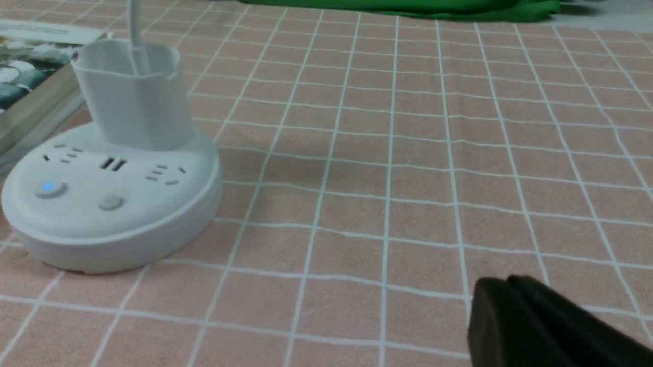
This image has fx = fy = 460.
viewer distance to the surface at (631, 149) (centimetres): 40.0
the surface at (44, 124) vs the surface at (177, 37) closest: surface at (44, 124)
true distance the surface at (44, 124) to the surface at (290, 198) (centimetres): 22.7
measured depth of the surface at (78, 292) (centimetres): 27.2
the surface at (290, 198) camera range (centimetres): 34.1
farther target (the surface at (403, 323), the surface at (473, 50)): surface at (473, 50)
straight-line distance the surface at (473, 50) to the surface at (403, 323) (centimetres): 39.5
the surface at (177, 37) ↔ the surface at (631, 149) distance (centimetres): 49.0
